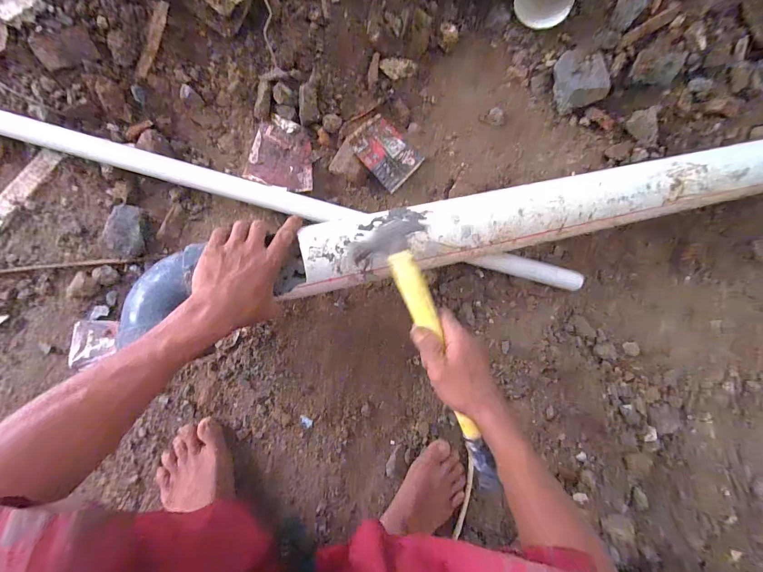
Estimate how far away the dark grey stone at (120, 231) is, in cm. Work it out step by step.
Opposite edges: (123, 204), (123, 258)
True size ≈ 8.0 cm
Size in pixels = 258 - 204 = 54 px
Focal length ≈ 340 px
Distance = focal length · true size / size in pixels = 340 · 8.0 / 54 = 50.4 cm
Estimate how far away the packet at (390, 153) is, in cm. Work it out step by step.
Opposite edges: (359, 125), (409, 177)
True size ≈ 11.6 cm
Size in pixels = √((409 - 359)² + (177 - 125)²) = 72 px
Distance = focal length · true size / size in pixels = 340 · 11.6 / 72 = 54.8 cm
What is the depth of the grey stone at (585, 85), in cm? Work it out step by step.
Opposite edges: (569, 50), (569, 113)
True size ≈ 11.2 cm
Size in pixels = 113 - 50 = 63 px
Distance = focal length · true size / size in pixels = 340 · 11.2 / 63 = 60.4 cm
